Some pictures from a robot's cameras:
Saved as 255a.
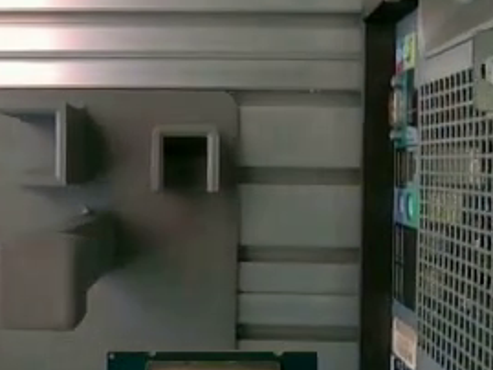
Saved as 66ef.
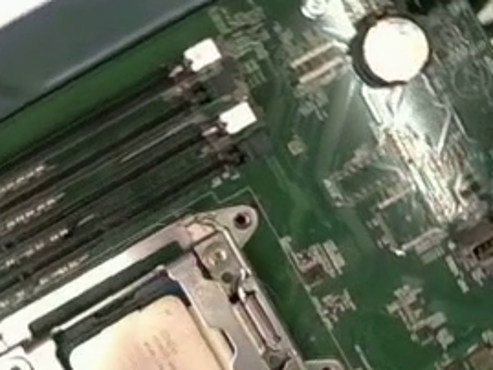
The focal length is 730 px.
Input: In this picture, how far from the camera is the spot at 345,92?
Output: 232mm
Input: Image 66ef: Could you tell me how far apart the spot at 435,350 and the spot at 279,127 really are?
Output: 88mm
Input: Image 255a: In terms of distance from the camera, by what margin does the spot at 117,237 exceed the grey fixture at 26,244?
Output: 140mm
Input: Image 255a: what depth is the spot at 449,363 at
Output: 277mm
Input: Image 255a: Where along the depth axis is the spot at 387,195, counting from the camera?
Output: 358mm
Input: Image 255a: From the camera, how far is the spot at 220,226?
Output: 367mm
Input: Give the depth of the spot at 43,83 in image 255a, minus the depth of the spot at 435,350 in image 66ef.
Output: 124mm
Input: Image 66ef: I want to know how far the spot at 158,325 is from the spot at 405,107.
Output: 103mm
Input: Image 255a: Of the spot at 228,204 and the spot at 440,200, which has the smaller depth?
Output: The spot at 440,200
